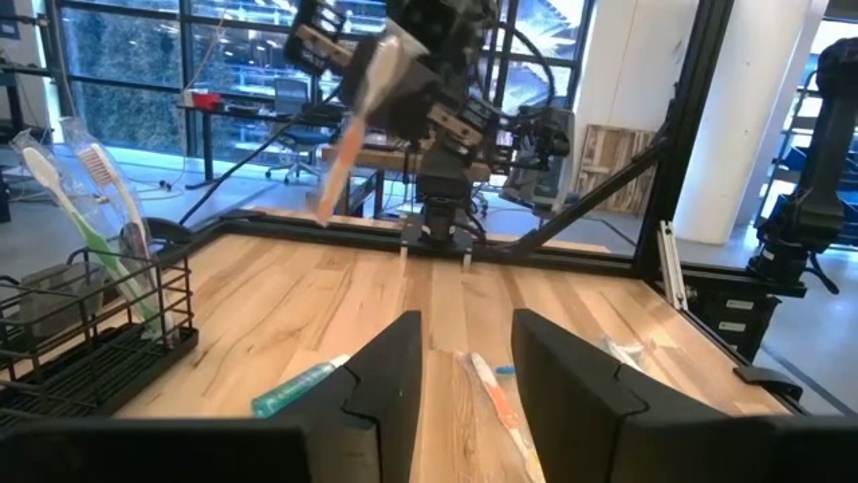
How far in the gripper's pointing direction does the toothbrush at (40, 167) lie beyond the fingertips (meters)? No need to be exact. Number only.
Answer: 0.22
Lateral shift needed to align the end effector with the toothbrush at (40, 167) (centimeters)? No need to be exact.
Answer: left 30
